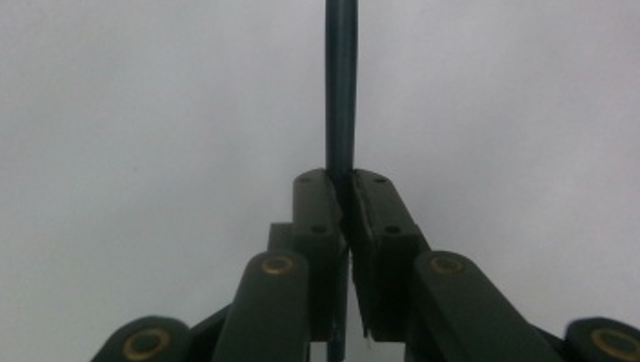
### How far does the spot at pixel (224, 184) lie from the point of view of this shot, in inches? Just the number.
5.2

### How much more depth does the spot at pixel (610, 199) have than the spot at pixel (26, 259), in inches? Just the number.
1.3

### Less than 9 inches from the camera: is that where the spot at pixel (413, 190) is? (Y/N)
Y.

### Tell me the distance between the camera and the spot at pixel (226, 239). Give it in inches. Just the number.
5.1

### how far is it the spot at pixel (279, 51) to the spot at pixel (226, 239)
Give it in inches. Just the number.
2.7

### depth from camera for the spot at pixel (90, 100)
Give it in inches. Just the number.
5.1

